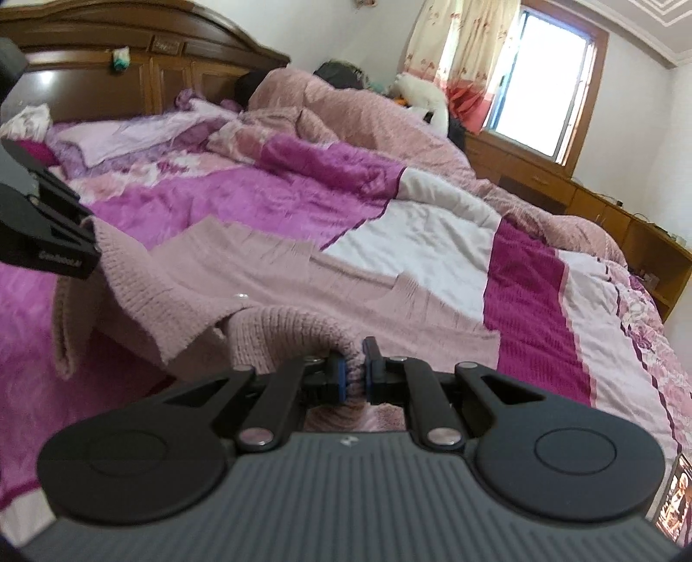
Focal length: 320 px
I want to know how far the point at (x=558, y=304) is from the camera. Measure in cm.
around 55.3 cm

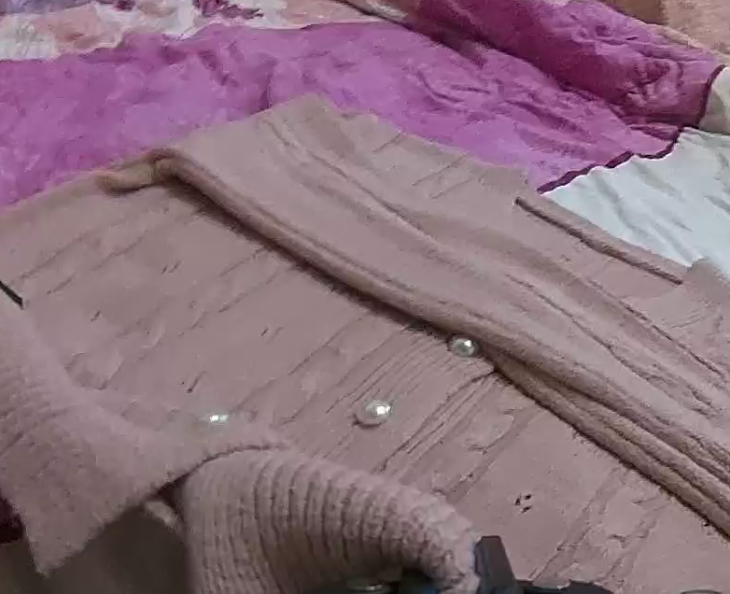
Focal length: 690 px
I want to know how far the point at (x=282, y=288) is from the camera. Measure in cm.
around 34.1 cm

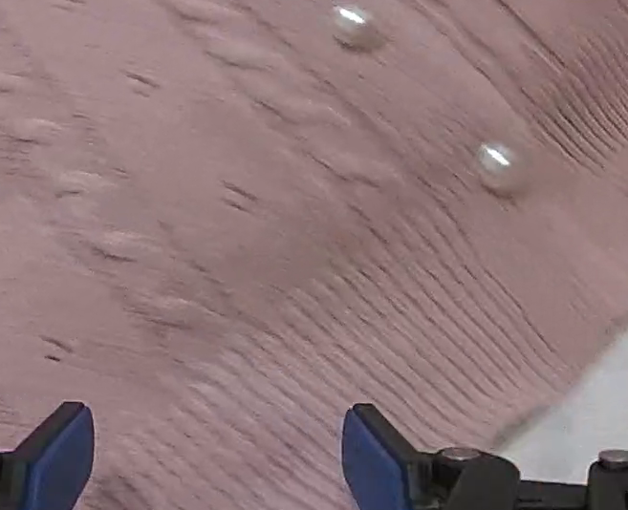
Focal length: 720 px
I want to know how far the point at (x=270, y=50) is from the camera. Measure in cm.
around 21.7 cm

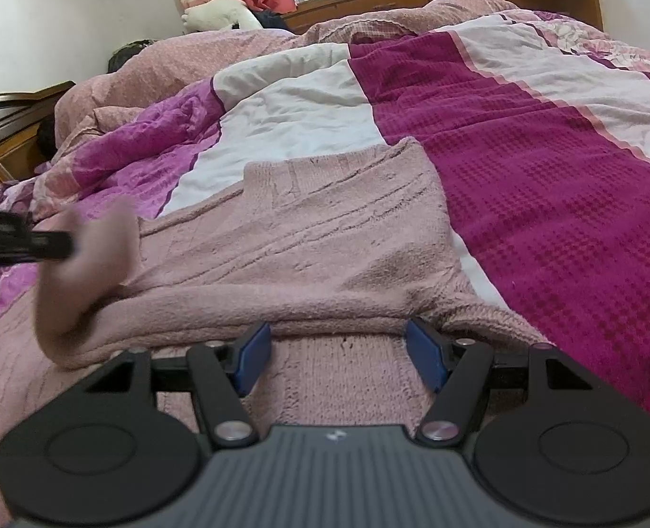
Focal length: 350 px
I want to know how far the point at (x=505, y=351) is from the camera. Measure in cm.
around 11.2 cm

